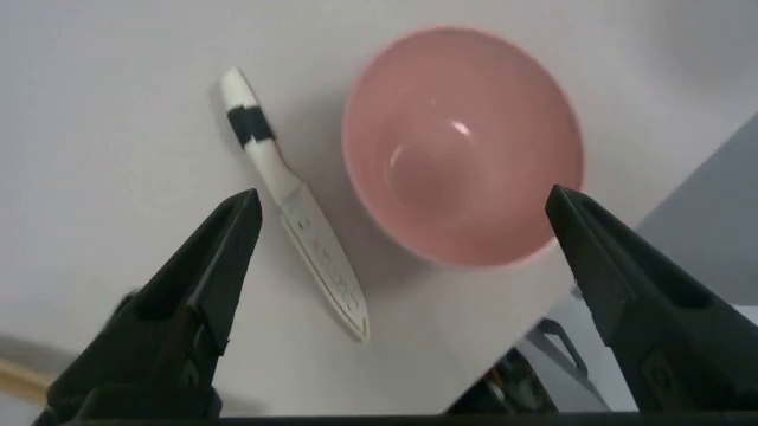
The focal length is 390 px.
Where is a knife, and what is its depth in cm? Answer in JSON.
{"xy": [296, 213], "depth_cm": 26.0}
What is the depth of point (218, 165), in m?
0.267
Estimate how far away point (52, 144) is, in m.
0.249
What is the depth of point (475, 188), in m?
0.286
